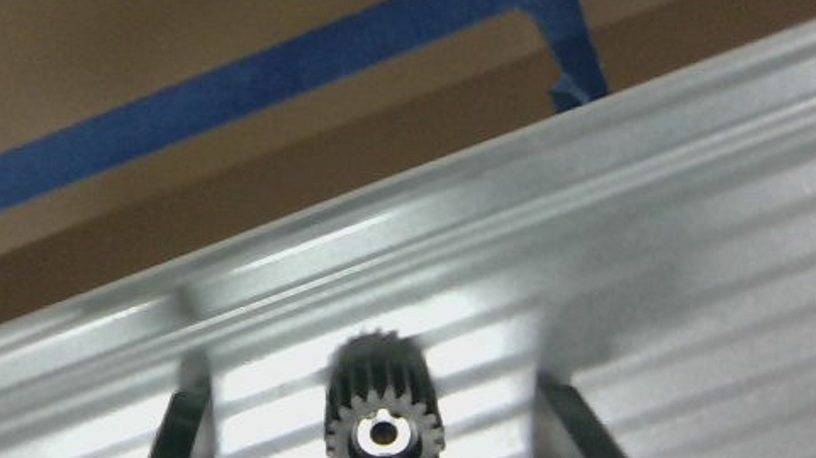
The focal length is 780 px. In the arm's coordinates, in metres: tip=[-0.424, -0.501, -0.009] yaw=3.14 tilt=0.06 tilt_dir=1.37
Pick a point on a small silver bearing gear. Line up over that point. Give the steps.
Small silver bearing gear: at (384, 423)
Where the gripper would land: (373, 432)
Error right in the picture ≈ 0.001 m
Error up in the picture ≈ 0.010 m
Picture right, in the arm's axes = (cos(yaw), sin(yaw)) = (cos(3.14), sin(3.14)) = (-1.000, 0.002)
Picture up, in the arm's axes = (-sin(yaw), cos(yaw)) = (-0.002, -1.000)
Move = error right × picture right + error up × picture up = 0.001 × (-1.000, 0.002) + 0.010 × (-0.002, -1.000) = (-0.001, -0.010) m
Target = tip + move = (-0.424, -0.501) + (-0.001, -0.010) = (-0.425, -0.511) m
Distance to move = √((-0.001)² + (-0.010)²) = 0.010 m
Already lined up (within 0.02 m)? 0.010 < 0.02, so yes
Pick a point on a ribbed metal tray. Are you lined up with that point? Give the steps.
Ribbed metal tray: at (647, 245)
Where the gripper would land: (373, 432)
Error right in the picture ≈ 0.049 m
Error up in the picture ≈ 0.041 m
Picture right, in the arm's axes = (cos(yaw), sin(yaw)) = (cos(3.14), sin(3.14)) = (-1.000, 0.002)
Picture up, in the arm's axes = (-sin(yaw), cos(yaw)) = (-0.002, -1.000)
Move = error right × picture right + error up × picture up = 0.049 × (-1.000, 0.002) + 0.041 × (-0.002, -1.000) = (-0.049, -0.041) m
Target = tip + move = (-0.424, -0.501) + (-0.049, -0.041) = (-0.473, -0.542) m
Distance to move = √((-0.049)² + (-0.041)²) = 0.064 m
Lined up (within 0.02 m)? 0.064 ≥ 0.02, so no
